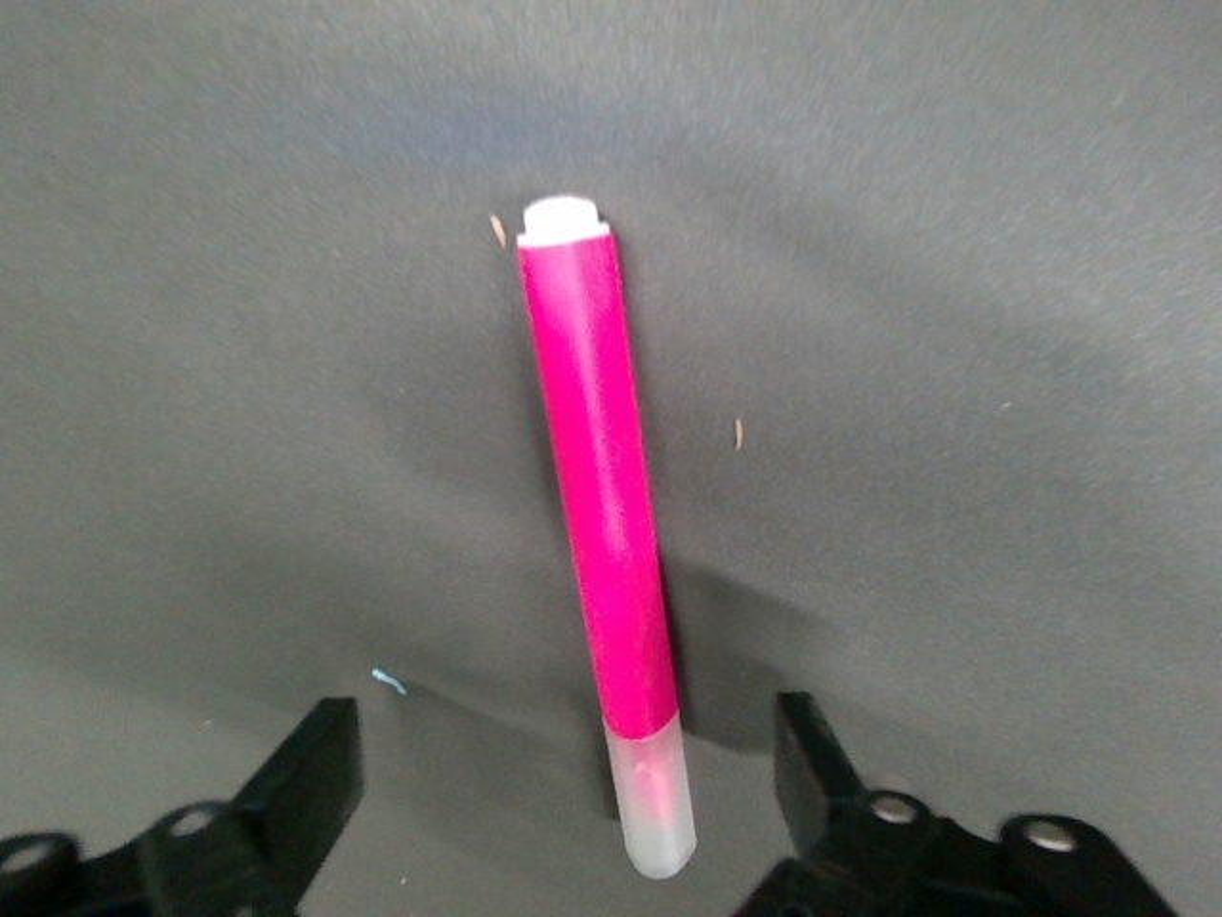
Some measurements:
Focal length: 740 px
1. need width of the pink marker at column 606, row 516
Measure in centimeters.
Something like 1.6 centimeters.
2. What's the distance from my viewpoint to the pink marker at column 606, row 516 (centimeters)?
It's roughly 12.8 centimeters from the lens.
